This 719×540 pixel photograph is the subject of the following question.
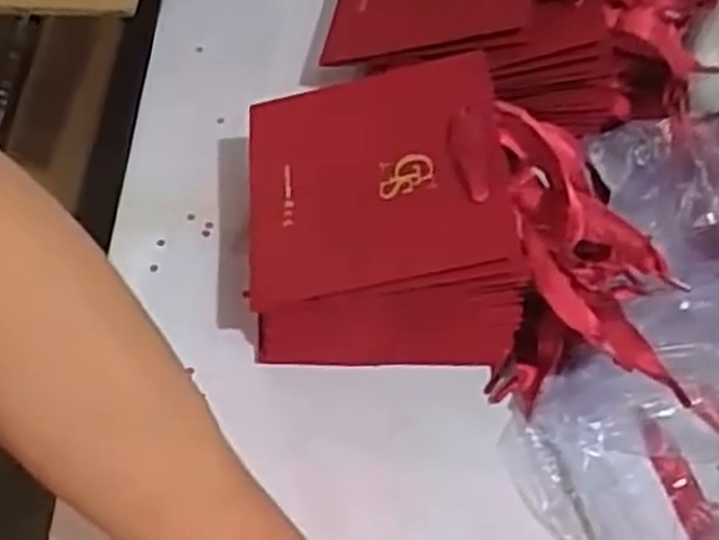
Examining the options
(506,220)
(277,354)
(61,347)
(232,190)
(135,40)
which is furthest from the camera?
(135,40)

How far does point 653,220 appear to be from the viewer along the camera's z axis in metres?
0.551

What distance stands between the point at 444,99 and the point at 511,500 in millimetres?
218

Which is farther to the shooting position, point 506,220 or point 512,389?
point 512,389

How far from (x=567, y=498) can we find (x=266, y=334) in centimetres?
18.1

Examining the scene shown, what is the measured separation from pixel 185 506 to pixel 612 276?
0.344 metres

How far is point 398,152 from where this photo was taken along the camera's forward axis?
1.614ft

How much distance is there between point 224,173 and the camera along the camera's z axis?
57.8cm

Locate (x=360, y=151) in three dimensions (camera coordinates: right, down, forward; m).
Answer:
(0.001, -0.066, 0.500)

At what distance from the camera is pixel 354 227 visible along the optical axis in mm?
474

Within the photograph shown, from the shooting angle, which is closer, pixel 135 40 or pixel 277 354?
pixel 277 354

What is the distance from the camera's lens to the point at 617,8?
560 millimetres

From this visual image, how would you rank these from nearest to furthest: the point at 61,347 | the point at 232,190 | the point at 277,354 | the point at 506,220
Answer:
the point at 61,347
the point at 506,220
the point at 277,354
the point at 232,190

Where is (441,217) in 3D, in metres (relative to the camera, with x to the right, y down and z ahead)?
(0.042, -0.027, 0.459)

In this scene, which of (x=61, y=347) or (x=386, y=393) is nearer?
(x=61, y=347)

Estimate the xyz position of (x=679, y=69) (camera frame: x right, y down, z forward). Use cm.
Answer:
(20.9, -13.1, 59.5)

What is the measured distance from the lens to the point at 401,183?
480 mm

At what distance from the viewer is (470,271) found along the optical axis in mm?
442

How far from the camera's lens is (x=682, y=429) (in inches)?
20.07

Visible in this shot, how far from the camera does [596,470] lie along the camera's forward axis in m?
0.485

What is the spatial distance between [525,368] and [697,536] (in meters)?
0.122

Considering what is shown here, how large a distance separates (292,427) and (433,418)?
0.259 ft

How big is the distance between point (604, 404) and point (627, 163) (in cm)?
17.3
